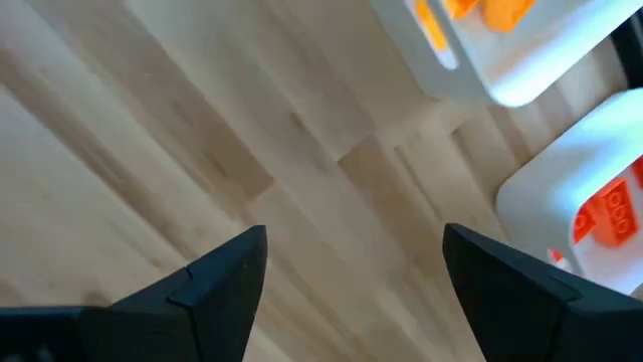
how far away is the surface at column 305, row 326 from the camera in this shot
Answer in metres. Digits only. 0.275
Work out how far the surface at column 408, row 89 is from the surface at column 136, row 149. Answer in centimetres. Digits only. 20.5
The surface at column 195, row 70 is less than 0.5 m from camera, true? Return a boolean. True
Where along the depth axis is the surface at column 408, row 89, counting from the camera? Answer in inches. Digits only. 10.3
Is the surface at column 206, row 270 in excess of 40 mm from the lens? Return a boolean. True
